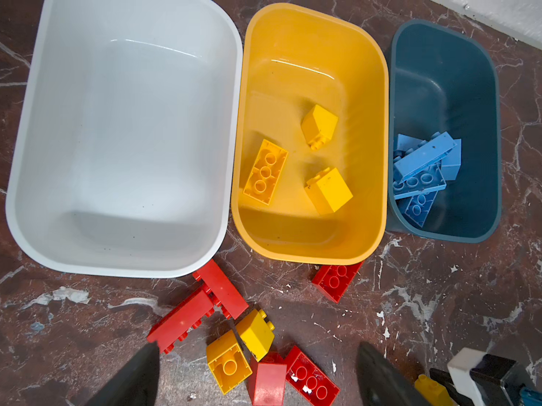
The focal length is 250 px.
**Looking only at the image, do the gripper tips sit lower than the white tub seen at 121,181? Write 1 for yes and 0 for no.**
1.

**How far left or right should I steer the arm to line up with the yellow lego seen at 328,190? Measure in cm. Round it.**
Right 8 cm.

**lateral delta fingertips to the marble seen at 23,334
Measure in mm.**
Left 216 mm.

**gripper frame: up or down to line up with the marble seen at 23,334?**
Down.

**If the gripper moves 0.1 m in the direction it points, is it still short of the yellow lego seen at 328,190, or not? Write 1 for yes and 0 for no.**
1

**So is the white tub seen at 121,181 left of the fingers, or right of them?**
Left.

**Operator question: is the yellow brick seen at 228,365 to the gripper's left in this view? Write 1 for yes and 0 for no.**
1

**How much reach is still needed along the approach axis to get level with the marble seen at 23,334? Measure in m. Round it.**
Roughly 0.10 m.

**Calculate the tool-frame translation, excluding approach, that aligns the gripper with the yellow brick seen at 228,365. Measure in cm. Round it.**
Left 3 cm; down 14 cm.

